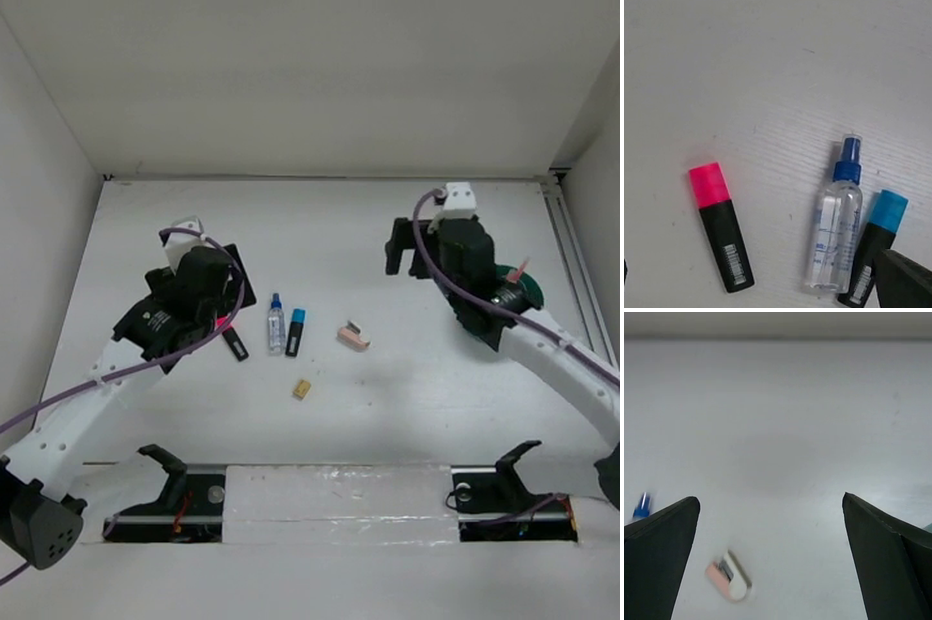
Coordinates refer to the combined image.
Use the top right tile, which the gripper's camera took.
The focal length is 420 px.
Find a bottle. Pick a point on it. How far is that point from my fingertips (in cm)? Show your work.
Where the fingertips would meet: pixel (748, 258), depth: about 14.9 cm
Bottle: pixel (832, 236), depth: about 34.4 cm
Ahead = object depth - fingertip depth = 34.4 - 14.9 = 19.5 cm
Right of the fingertips: about 6.1 cm
Down from the fingertips: about 0.4 cm
Total distance = sqrt(ahead^2 + right^2 + down^2) = sqrt(19.5^2 + 6.1^2 + 0.4^2) = 20.4 cm
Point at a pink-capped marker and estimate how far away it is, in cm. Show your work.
Location: (722, 244)
Opposite edges: (702, 165), (740, 290)
Apparent size = sqrt((740 - 702)^2 + (290 - 165)^2) = 131 px
Actual size: about 10.5 cm
Distance from the camera = focal length * actual size / apparent size = 420 * 10.5 / 131 = 33.7 cm
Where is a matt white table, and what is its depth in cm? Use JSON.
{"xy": [740, 56], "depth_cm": 35.9}
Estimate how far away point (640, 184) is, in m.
0.339
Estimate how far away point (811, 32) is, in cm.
37.0
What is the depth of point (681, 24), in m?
0.352
